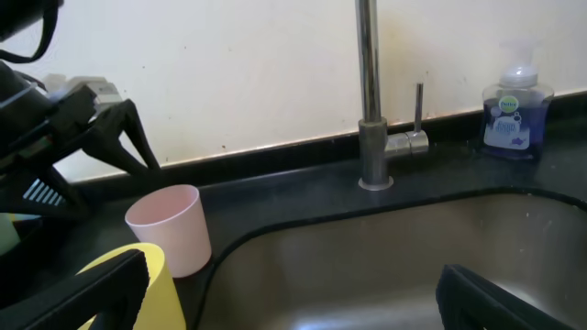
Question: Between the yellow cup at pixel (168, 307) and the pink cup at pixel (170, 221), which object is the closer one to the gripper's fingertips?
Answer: the yellow cup

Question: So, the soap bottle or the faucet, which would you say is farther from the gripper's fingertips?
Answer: the soap bottle

